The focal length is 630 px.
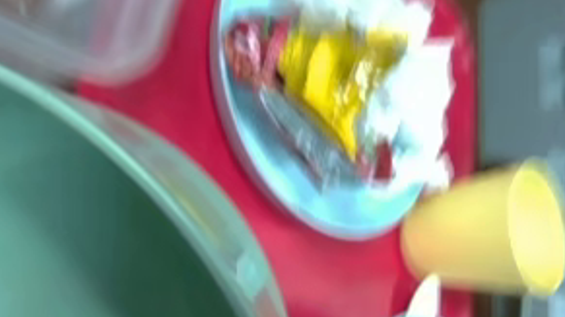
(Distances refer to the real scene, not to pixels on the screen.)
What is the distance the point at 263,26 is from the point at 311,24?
0.093 ft

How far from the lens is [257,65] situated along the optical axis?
0.303m

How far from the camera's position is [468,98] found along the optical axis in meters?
0.491

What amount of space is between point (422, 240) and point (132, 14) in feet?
0.841

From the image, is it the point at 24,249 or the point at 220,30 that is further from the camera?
the point at 220,30

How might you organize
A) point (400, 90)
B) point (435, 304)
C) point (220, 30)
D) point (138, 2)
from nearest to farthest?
1. point (138, 2)
2. point (220, 30)
3. point (400, 90)
4. point (435, 304)

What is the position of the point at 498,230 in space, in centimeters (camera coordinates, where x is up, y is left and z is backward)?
(-4.0, -11.9, -34.6)

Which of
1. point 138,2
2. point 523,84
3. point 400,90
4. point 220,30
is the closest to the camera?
point 138,2

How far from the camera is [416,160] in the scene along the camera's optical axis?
1.209 feet

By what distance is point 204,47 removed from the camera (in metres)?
0.320

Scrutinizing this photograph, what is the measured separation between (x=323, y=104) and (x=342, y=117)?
16 millimetres

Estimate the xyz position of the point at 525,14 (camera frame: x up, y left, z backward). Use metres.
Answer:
(0.119, -0.201, -0.513)

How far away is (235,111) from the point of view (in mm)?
305

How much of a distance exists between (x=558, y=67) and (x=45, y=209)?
447mm

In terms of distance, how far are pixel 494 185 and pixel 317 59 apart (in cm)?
13.1

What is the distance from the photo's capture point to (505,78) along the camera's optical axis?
508 mm

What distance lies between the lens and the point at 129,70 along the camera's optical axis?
178mm

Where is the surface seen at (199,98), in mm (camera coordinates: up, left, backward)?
(30, 41, -313)

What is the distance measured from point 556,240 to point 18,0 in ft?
1.066

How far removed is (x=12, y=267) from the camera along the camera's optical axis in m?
0.130

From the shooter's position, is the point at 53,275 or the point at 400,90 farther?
the point at 400,90

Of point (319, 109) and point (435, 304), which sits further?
point (435, 304)

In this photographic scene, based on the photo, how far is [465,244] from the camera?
366 millimetres
